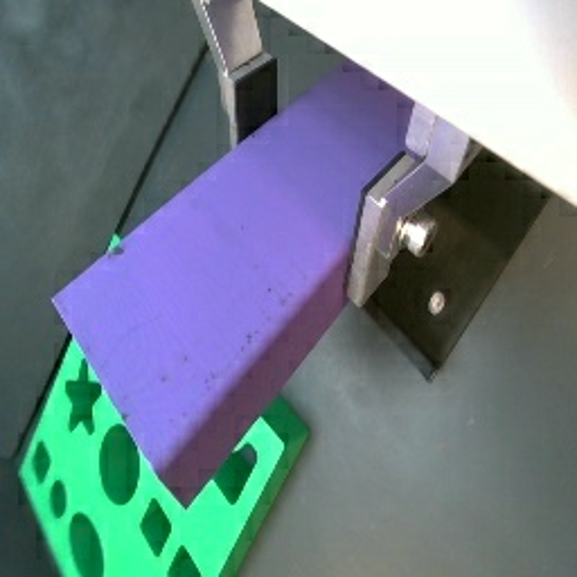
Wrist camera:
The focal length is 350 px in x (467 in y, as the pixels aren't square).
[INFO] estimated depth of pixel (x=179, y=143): 15.1 in
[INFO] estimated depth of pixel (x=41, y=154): 14.4 in
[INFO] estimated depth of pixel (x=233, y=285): 4.9 in
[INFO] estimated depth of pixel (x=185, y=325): 4.6 in
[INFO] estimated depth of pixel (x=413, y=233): 4.6 in
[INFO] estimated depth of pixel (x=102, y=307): 4.7 in
